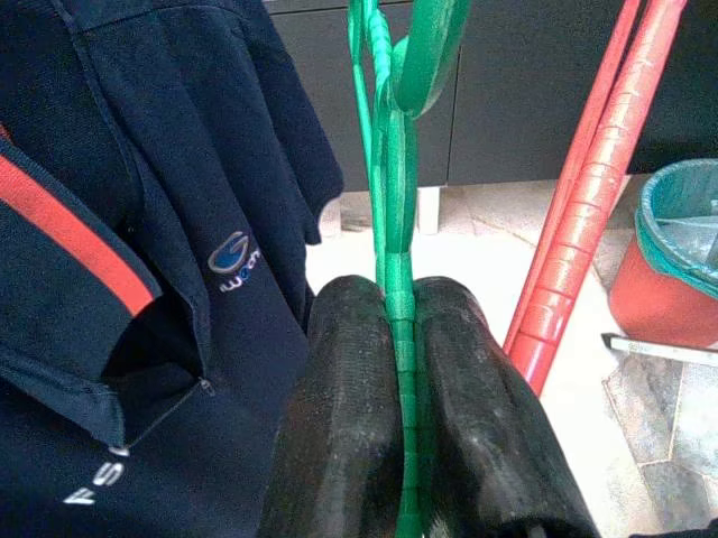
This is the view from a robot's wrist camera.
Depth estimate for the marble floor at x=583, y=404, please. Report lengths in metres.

0.795 m.

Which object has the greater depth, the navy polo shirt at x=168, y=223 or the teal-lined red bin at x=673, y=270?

The teal-lined red bin.

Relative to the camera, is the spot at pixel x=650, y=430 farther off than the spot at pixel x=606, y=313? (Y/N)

N.

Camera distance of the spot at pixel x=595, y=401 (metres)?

0.796 m.

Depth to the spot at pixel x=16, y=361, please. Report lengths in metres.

0.160 m.

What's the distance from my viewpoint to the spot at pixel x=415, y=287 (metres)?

0.089 m.

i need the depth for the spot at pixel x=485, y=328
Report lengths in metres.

0.075 m.

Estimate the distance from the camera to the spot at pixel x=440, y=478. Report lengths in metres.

0.063 m.

